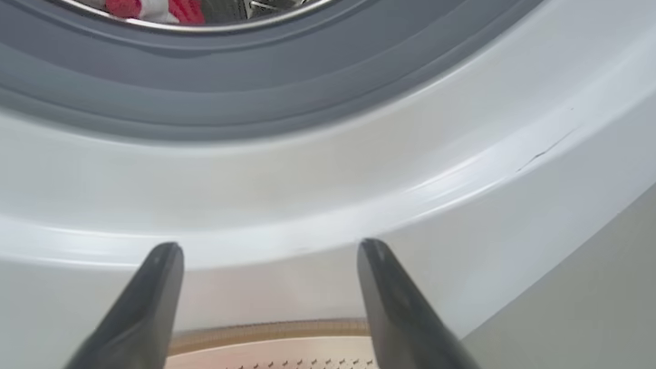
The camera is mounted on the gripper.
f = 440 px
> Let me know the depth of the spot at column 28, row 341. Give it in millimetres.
Around 286 millimetres.
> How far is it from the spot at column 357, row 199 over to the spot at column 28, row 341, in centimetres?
Around 25.7 centimetres, point to point.
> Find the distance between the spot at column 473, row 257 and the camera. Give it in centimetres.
I'd say 33.7 centimetres.
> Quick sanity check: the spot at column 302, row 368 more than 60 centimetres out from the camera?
no
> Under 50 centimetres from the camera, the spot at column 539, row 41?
yes
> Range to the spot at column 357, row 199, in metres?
The spot at column 357, row 199 sits about 0.274 metres away.
